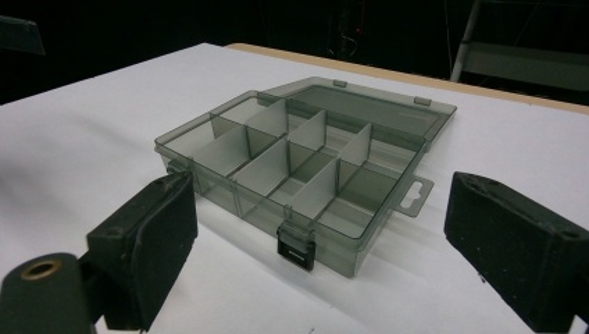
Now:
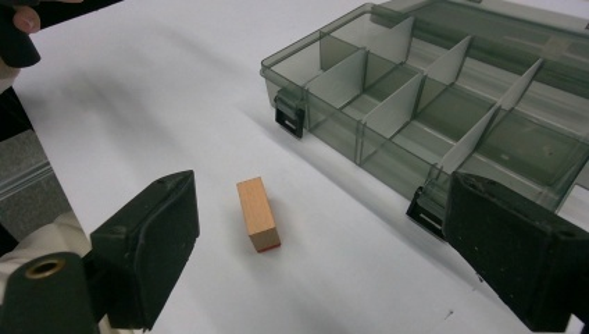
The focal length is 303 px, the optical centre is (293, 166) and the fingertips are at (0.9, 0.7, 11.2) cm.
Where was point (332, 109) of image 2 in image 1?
[211, 172]
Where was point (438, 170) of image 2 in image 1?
[288, 210]
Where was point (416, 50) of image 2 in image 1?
[295, 123]
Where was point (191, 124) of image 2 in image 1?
[91, 198]
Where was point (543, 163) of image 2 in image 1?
[378, 197]
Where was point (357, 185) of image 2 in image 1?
[239, 235]
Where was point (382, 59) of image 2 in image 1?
[258, 131]
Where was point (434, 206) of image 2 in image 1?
[294, 242]
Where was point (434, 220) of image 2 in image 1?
[299, 254]
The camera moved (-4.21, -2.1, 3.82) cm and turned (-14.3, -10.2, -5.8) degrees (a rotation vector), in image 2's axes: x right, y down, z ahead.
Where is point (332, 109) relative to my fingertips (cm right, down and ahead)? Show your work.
Match in image 1: (211, 172)
Lens distortion: small
Without the rotation = (211, 172) rotated by (14.3, 10.2, 5.8) degrees = (269, 90)
Disparity in x = 269 - 332 = -63 px
Pixels from centre = 269 - 293 = -24 px
Depth = (focal length · move right - pixels from centre · move ahead) / disparity = (303 · (-4.21) - (-24) · 3.82) / (-63) = (-1275.63 - (-91.68)) / (-63) = -1183.95 / (-63) = 18.8 cm
Right of the camera = (x - centre x) · depth / focal length = (332 - 293) · 18.8 / 303 = 2.4 cm
Down from the camera = (y - centre y) · depth / focal length = (109 - 166) · 18.8 / 303 = -3.5 cm
From the fingertips = (right, down, depth) - fingertips = (2.4, -3.5, 18.8) - (0.9, 0.7, 11.2) = (1.5, -4.2, 7.6) cm
Would the fingertips close on that exact spot? no
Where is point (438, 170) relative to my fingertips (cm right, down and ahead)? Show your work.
Match in image 1: (288, 210)
Lens distortion: small
Without the rotation = (288, 210) rotated by (14.3, 10.2, 5.8) degrees = (342, 136)
Disparity in x = 342 - 438 = -96 px
Pixels from centre = 342 - 293 = 49 px
Depth = (focal length · move right - pixels from centre · move ahead) / disparity = (303 · (-4.21) - 49 · 3.82) / (-96) = (-1275.63 - 187.18) / (-96) = -1462.81 / (-96) = 15.2 cm
Right of the camera = (x - centre x) · depth / focal length = (438 - 293) · 15.2 / 303 = 7.3 cm
Down from the camera = (y - centre y) · depth / focal length = (170 - 166) · 15.2 / 303 = 0.2 cm
From the fingertips = (right, down, depth) - fingertips = (7.3, 0.2, 15.2) - (0.9, 0.7, 11.2) = (6.4, -0.5, 4.0) cm
Would the fingertips close on that exact spot? no
